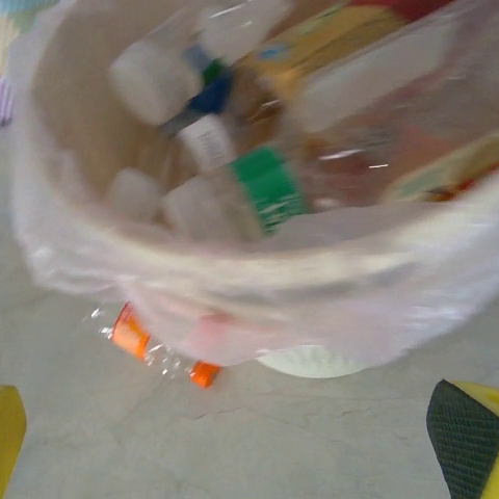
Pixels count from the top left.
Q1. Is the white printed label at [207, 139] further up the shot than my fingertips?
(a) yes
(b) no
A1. a

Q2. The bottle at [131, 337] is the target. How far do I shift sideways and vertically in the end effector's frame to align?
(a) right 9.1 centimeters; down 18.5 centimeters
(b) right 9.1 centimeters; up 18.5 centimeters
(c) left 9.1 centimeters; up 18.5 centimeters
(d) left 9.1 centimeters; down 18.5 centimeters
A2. d

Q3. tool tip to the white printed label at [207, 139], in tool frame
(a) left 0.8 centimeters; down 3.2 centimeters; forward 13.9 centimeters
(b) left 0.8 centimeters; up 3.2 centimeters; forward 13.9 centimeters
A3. b

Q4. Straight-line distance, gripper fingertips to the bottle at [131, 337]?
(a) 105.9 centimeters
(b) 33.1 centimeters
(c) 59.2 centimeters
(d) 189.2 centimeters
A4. b

